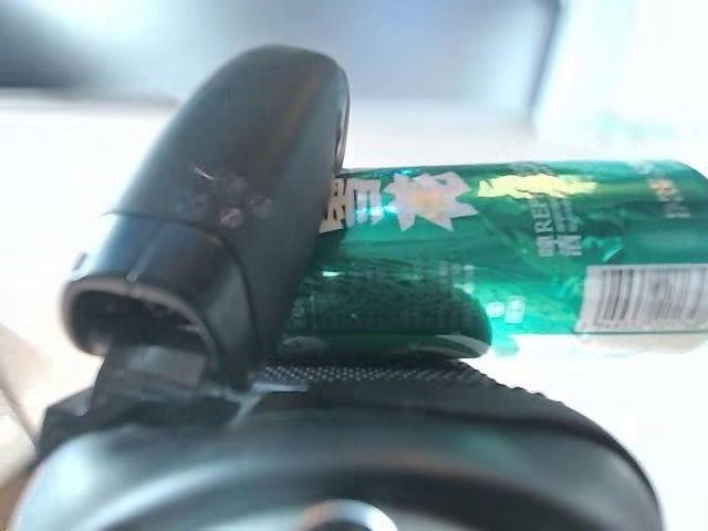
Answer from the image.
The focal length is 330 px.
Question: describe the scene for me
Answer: A black gripper is at a shiny green drink can lying on its side, with white Chinese characters and a barcode on it. The surface around it is very bright and nearly white. The background is out of focus, with a dark area at the upper left.

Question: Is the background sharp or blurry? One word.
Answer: Blurry

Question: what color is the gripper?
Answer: Black

Question: From where this photo was taken, how far away is the spot at pixel (334, 260) (cm)?
Answer: Its depth is about 7.1 centimetres.

